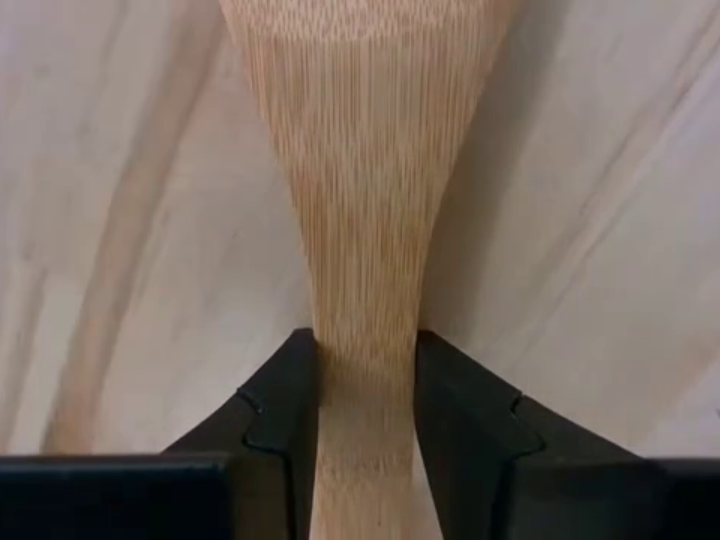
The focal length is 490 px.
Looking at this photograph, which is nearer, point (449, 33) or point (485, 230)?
point (449, 33)

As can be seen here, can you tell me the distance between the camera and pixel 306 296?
0.115 meters

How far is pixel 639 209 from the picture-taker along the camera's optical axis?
0.106 meters

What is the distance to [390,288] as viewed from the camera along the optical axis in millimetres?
96

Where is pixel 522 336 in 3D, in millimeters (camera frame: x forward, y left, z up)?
(117, -38, -16)

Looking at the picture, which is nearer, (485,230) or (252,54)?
(252,54)

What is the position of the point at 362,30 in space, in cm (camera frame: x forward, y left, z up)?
(8.4, 0.0, 4.1)

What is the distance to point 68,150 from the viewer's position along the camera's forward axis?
0.342 feet

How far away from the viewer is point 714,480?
37mm

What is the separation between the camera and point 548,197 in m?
0.106

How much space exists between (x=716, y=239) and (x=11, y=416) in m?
0.183

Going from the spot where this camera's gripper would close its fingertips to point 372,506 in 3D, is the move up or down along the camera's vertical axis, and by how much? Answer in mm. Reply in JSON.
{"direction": "down", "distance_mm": 37}

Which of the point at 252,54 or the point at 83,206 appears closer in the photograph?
the point at 252,54

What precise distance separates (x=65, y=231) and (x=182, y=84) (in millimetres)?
46

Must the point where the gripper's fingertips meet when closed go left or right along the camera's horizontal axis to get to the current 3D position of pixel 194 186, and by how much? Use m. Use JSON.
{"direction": "left", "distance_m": 0.038}

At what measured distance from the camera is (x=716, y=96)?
99 mm

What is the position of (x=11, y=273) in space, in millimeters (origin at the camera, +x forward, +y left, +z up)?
(115, 88, -1)

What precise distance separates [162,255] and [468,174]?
7.2 cm

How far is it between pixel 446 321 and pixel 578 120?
0.050 metres

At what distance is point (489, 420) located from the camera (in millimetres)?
68

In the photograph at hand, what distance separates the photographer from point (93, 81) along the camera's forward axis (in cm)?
9.9

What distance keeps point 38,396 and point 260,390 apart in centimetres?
9.4

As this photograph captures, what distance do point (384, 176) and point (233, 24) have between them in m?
0.040

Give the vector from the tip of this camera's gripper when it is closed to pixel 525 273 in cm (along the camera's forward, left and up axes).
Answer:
(0.2, -3.6, 1.9)

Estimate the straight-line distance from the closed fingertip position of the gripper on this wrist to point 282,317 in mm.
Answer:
22
